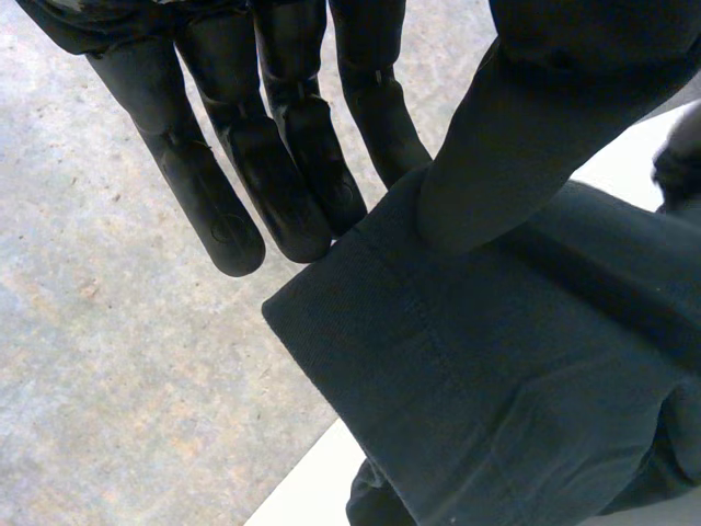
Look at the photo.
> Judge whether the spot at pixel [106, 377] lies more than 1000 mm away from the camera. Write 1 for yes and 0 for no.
0
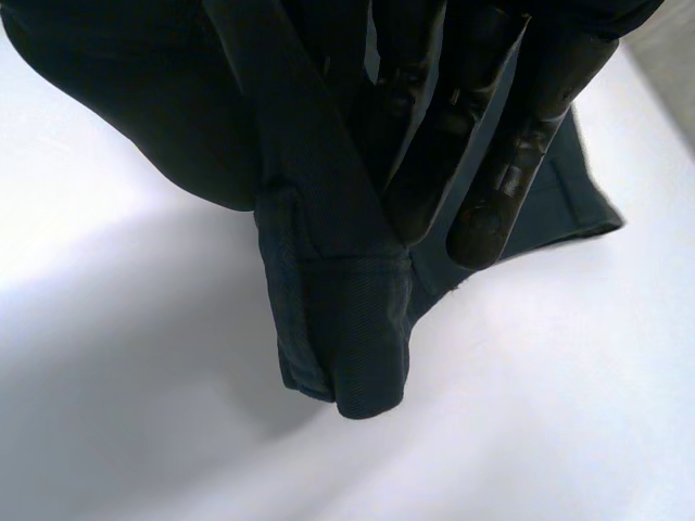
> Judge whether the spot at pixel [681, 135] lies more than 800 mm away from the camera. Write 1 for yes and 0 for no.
0
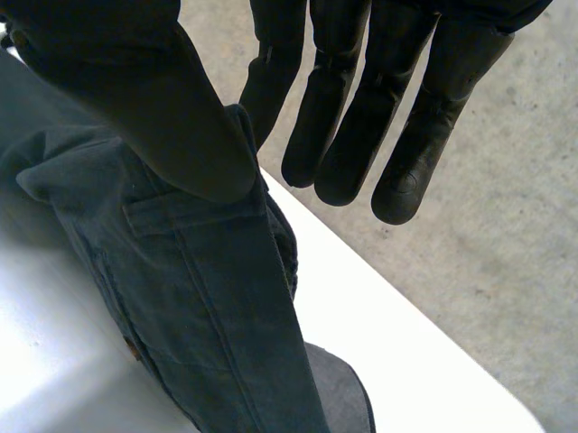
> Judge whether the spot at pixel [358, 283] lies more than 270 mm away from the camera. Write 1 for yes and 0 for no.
1
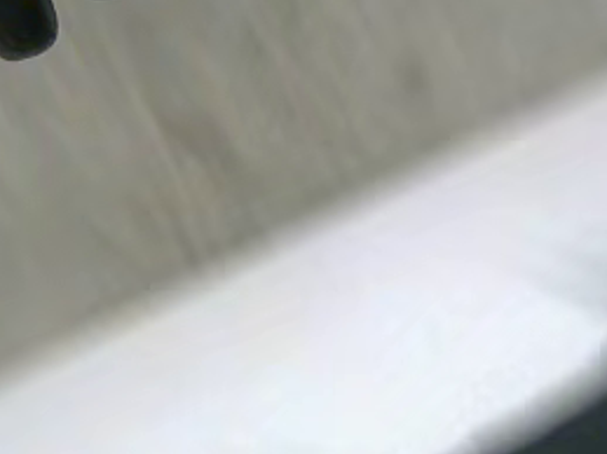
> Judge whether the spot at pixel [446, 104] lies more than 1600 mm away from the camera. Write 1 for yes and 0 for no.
0
